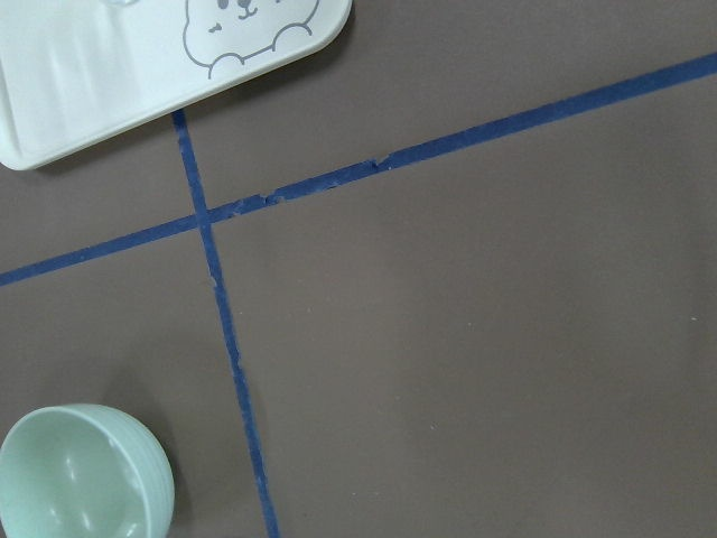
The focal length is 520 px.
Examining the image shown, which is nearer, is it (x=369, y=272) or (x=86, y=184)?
(x=369, y=272)

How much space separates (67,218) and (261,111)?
18.5 centimetres

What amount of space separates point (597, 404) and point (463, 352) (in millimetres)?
78

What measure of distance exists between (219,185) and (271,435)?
0.175 m

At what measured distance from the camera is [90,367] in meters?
0.406

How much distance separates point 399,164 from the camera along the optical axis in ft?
1.028

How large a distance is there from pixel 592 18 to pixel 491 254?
0.446 feet

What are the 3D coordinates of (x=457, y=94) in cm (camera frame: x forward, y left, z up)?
(29.9, -5.6, 10.0)

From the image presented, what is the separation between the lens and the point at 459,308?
0.308 m

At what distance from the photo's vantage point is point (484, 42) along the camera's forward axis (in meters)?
0.292

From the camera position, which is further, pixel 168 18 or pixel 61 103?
pixel 61 103

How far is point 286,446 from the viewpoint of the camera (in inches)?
13.90

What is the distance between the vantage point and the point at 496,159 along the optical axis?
0.966 feet

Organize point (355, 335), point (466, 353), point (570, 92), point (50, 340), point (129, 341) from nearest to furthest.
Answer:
point (570, 92)
point (466, 353)
point (355, 335)
point (129, 341)
point (50, 340)

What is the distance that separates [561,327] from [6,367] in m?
0.440

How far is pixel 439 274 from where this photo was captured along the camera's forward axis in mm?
310

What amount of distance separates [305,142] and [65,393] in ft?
0.933

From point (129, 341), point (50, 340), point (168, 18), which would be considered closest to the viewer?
point (168, 18)

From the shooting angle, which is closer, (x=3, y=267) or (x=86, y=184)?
(x=86, y=184)

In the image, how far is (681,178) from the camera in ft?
0.871

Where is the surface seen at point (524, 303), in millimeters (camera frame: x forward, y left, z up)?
(295, -94, -20)

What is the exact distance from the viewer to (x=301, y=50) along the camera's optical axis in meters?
0.319

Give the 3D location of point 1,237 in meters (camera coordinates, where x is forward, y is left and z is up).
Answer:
(0.428, 0.297, 0.025)
